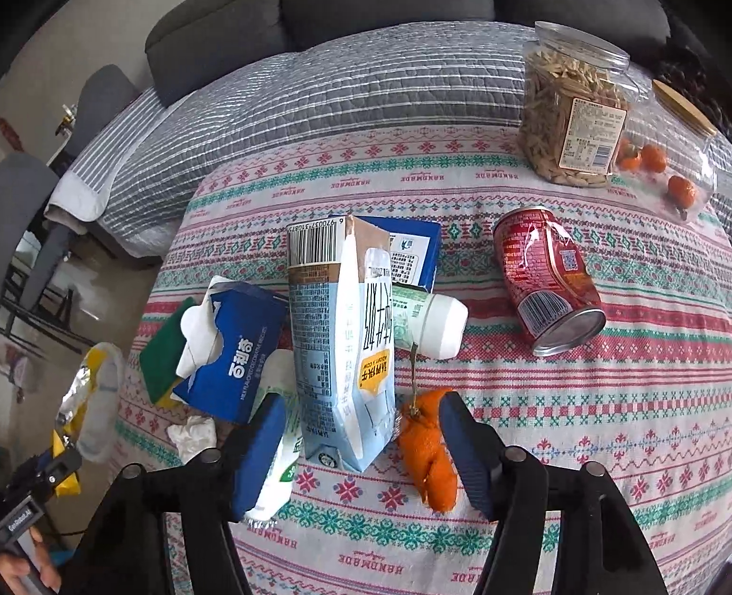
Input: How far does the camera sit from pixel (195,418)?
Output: 7.1 inches.
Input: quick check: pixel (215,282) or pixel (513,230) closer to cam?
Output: Pixel (513,230).
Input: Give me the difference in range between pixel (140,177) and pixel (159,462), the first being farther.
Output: 10.5 inches.
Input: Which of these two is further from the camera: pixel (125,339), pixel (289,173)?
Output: Pixel (125,339).
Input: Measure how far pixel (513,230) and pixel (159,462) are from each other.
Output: 13.2 inches.
